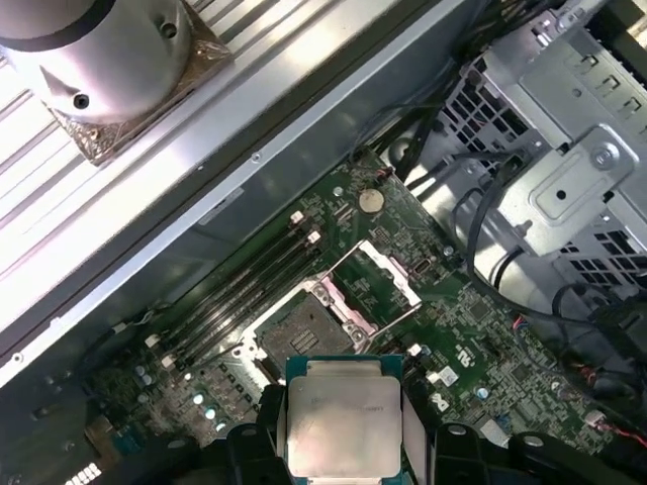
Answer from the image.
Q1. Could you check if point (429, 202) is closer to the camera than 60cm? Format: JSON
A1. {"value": true}

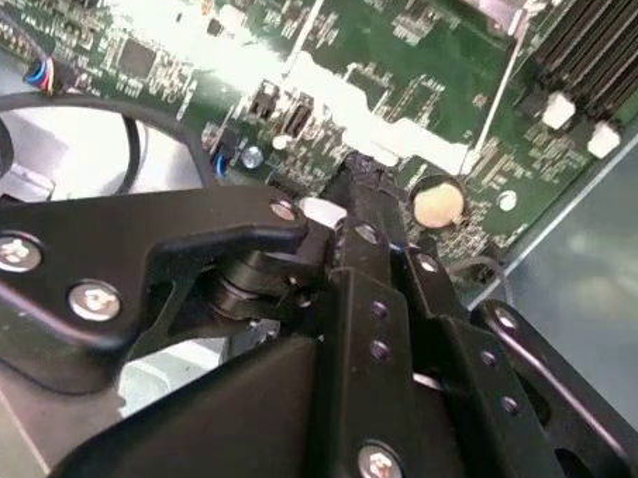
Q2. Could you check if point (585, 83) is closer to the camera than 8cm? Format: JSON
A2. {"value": false}

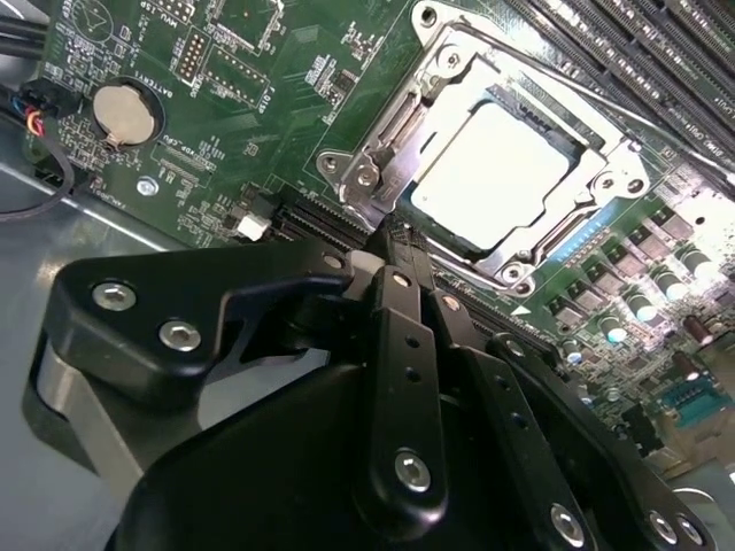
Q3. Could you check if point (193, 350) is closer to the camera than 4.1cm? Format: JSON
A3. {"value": false}

